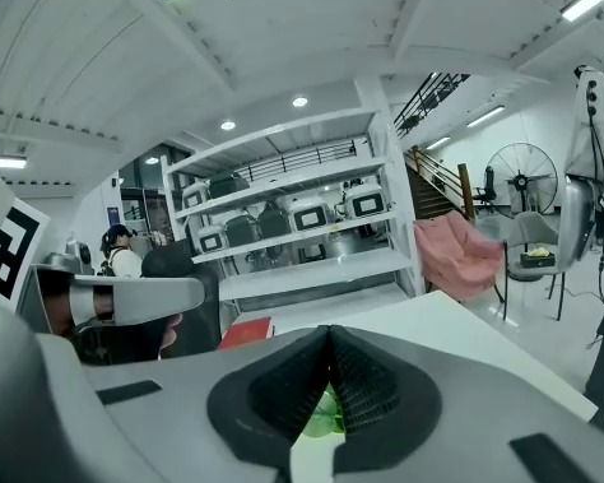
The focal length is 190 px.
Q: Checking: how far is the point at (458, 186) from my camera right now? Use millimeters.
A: I'd say 3589 millimeters.
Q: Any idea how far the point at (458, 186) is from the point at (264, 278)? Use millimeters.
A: About 4722 millimeters.
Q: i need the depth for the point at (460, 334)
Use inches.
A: Estimated at 14.7 inches.
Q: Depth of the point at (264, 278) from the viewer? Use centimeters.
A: 195.6 centimeters or so.
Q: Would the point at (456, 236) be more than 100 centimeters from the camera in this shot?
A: yes
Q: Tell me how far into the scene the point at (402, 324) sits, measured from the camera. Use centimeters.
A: 51.3 centimeters.
